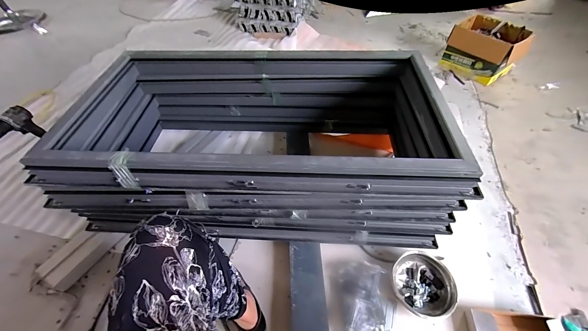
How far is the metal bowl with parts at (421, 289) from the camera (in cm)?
77.1
